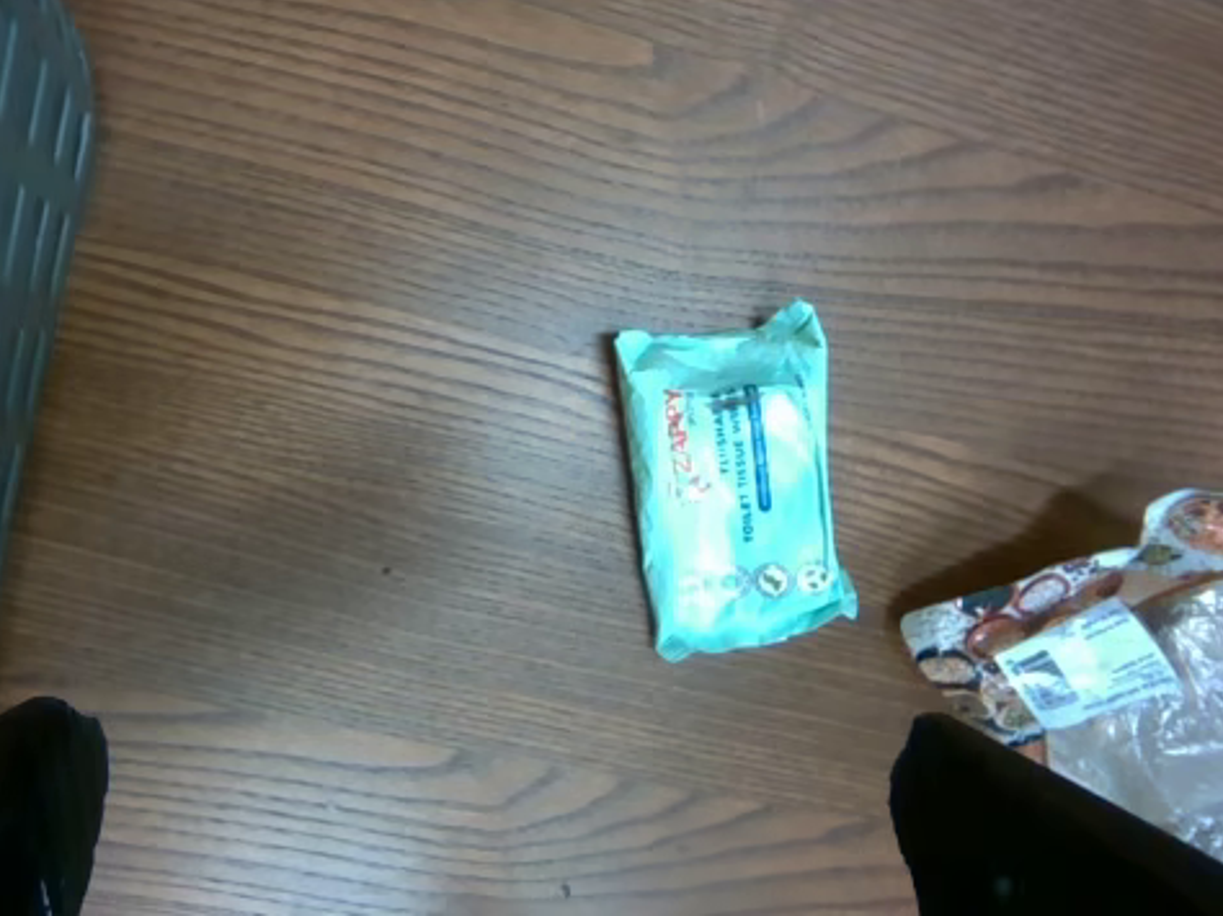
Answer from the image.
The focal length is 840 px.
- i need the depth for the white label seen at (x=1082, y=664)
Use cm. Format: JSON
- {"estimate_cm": 31.1}
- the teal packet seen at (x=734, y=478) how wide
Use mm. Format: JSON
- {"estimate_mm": 72}
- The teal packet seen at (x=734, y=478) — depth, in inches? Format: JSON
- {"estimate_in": 12.1}
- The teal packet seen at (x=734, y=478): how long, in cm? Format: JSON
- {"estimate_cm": 12.1}
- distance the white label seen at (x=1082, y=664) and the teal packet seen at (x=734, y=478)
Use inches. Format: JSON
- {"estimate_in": 5.9}
